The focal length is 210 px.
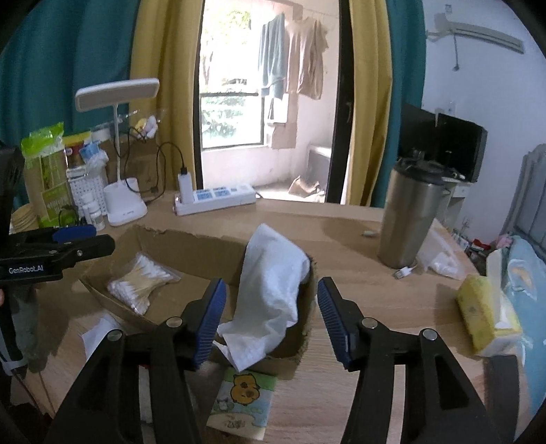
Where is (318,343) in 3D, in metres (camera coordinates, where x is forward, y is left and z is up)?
(0.202, -0.049, -0.131)

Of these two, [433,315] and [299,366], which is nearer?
[299,366]

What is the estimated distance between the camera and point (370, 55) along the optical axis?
64.7 centimetres

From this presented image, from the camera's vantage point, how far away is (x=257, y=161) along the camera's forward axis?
246.5cm

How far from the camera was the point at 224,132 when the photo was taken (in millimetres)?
2229

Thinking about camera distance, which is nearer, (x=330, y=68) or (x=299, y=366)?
(x=299, y=366)

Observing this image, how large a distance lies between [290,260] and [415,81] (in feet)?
5.34

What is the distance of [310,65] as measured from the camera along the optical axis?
4.336 ft

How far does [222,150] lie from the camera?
226.5 centimetres

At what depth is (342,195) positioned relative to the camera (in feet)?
4.36

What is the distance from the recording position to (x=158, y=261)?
0.939ft

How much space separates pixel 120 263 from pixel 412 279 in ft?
1.44

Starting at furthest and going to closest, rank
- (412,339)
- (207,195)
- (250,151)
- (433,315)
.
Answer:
(250,151) > (207,195) > (433,315) > (412,339)

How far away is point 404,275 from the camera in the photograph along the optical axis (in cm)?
28.1

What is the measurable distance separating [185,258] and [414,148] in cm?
158.7

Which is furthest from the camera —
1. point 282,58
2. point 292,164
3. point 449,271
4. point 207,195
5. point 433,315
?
point 292,164

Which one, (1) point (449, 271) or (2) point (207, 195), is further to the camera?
(2) point (207, 195)

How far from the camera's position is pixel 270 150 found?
2459 mm

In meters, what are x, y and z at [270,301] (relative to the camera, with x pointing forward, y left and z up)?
(0.163, 0.002, -0.064)

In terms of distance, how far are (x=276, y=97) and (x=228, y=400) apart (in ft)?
5.43

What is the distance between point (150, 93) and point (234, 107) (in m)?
2.12

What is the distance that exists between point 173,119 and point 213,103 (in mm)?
1825

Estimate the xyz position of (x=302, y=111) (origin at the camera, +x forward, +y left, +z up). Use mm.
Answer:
(2303, -355, 1321)
